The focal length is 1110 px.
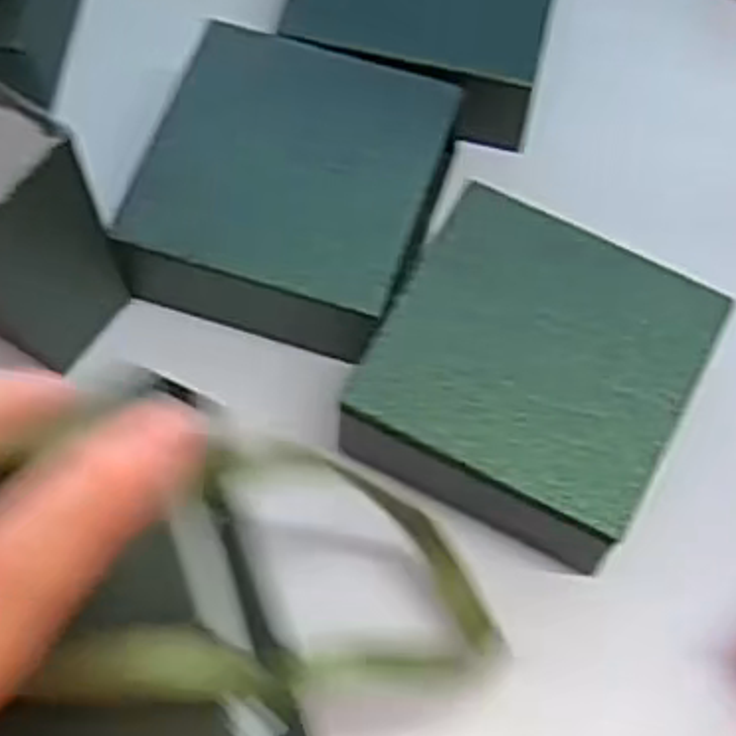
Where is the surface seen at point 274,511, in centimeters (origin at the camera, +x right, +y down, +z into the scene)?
(-2.8, 4.3, 33.1)

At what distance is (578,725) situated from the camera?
322 millimetres

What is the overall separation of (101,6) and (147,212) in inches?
4.90

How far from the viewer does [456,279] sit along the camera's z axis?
34.4 cm

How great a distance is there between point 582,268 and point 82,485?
0.628 feet

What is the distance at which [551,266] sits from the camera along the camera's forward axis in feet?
1.142

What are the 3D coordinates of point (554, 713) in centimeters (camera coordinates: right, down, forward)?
(5.6, 10.3, 32.3)

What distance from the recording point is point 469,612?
315 millimetres

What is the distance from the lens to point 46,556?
0.206 meters

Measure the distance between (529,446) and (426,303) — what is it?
0.180 ft

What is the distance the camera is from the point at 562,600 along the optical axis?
0.338 metres

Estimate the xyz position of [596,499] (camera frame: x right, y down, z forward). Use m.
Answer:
(0.066, 0.038, 0.315)

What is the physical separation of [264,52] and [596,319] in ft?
0.484

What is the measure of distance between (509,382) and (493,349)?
0.012 meters

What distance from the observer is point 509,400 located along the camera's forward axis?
12.85 inches

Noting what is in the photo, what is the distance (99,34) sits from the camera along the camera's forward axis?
0.433m

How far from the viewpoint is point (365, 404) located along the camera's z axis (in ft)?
1.073
